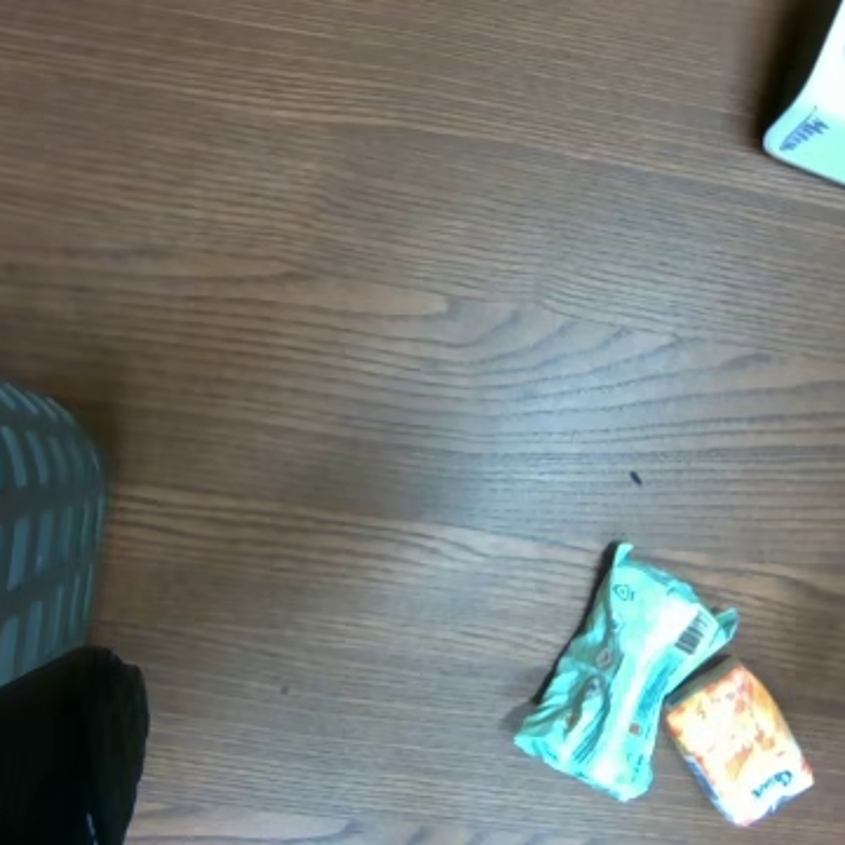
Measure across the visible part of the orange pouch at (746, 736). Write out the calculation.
Real span ≈ 5.6 cm
Edge pixels: (694, 771), (782, 713)
Apparent span = √((782 − 694)² + (771 − 713)²) = 105 px
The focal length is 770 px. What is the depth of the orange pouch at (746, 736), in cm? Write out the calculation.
Distance = focal length × real span ÷ apparent span = 770 × 5.6 ÷ 105 = 41.1 cm
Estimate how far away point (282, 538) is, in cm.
39.9
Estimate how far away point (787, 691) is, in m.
0.43
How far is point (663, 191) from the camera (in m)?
0.43
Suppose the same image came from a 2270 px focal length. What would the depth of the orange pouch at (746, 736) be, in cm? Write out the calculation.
Distance = focal length × real span ÷ apparent span = 2270 × 5.6 ÷ 105 = 121.1 cm
